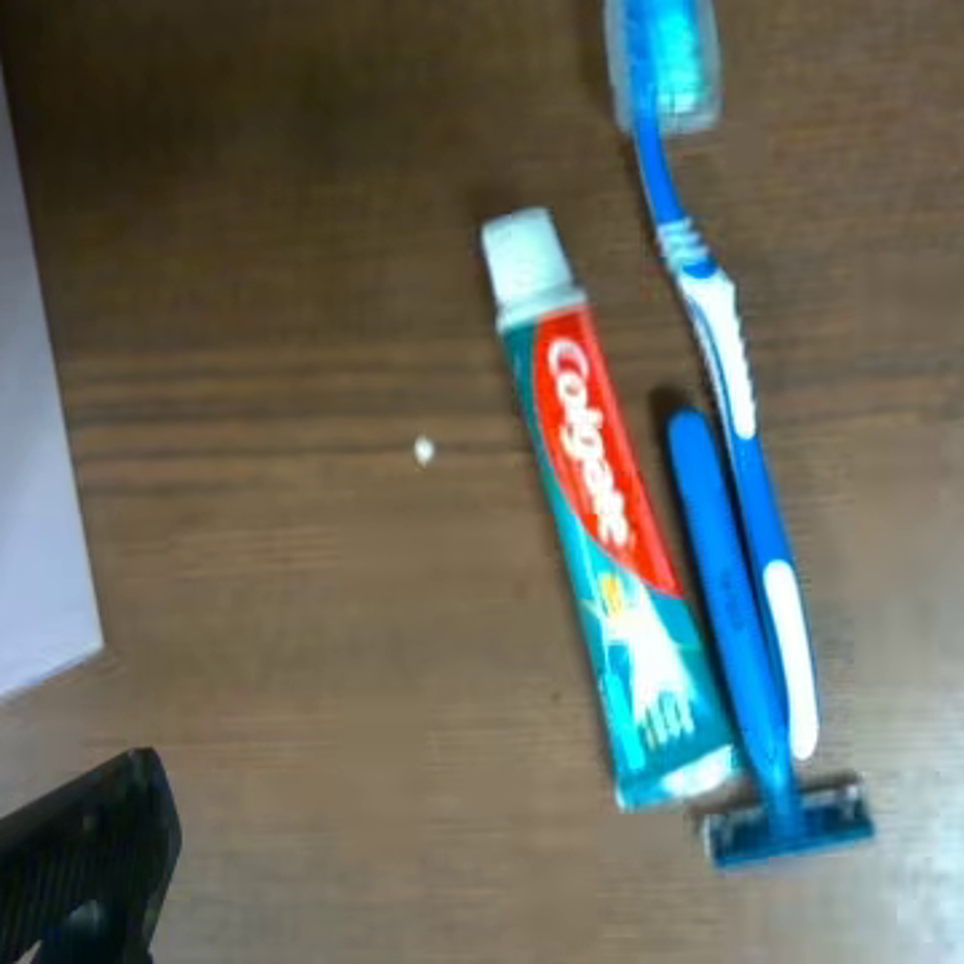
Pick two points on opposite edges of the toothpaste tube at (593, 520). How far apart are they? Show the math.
Real span ≈ 14.5 cm
Endpoints: (493, 220), (686, 799)
Span in the image = √((686 - 493)² + (799 - 220)²) = 610 px
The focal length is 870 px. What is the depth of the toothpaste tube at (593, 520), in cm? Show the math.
Depth = focal length × real span / span in the image = 870 × 14.5 / 610 = 20.7 cm
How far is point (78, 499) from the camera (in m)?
0.231
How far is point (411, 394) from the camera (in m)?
0.219
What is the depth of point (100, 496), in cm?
23.0
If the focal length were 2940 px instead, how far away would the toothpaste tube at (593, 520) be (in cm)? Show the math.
Depth = focal length × real span / span in the image = 2940 × 14.5 / 610 = 69.9 cm
